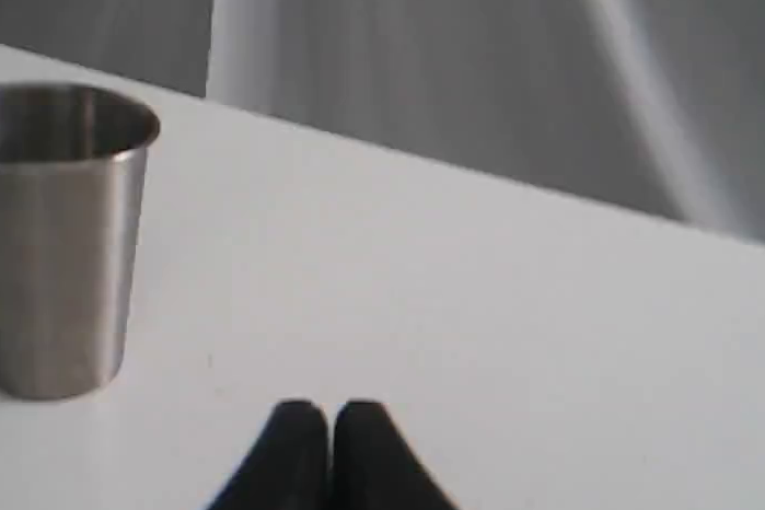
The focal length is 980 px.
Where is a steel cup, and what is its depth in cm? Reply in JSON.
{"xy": [44, 245], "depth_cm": 37.8}
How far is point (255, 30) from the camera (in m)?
1.360
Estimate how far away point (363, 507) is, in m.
0.090
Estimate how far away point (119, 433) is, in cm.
41.5
